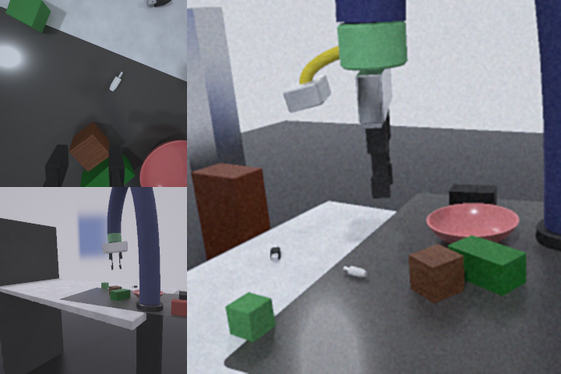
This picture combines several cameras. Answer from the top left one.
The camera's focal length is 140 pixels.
With the gripper as reference, the block at <102, 175> sits to the right.
With the gripper as reference, the bowl sits to the right.
With the gripper as reference, the plug at <116, 82> sits to the right.
